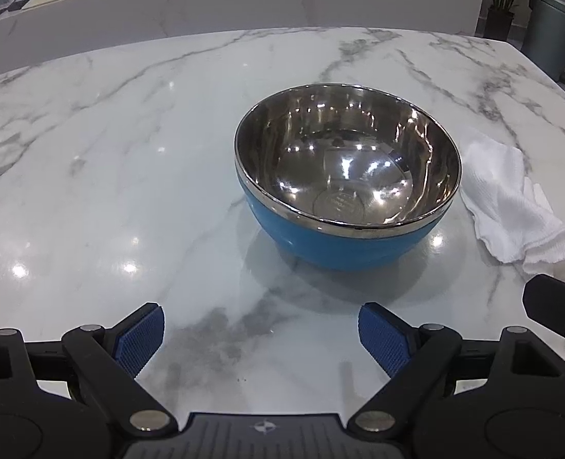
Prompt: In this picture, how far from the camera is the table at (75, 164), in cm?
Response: Depth: 31.3 centimetres.

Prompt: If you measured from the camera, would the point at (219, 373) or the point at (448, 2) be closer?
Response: That's the point at (219, 373).

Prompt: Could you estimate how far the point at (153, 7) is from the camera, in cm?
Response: Roughly 123.7 centimetres from the viewpoint.

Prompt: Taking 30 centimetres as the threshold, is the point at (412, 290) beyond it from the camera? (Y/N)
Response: N

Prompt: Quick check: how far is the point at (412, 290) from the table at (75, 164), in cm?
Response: roughly 30.2 centimetres

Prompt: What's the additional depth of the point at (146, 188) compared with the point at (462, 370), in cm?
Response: 20.3 centimetres.

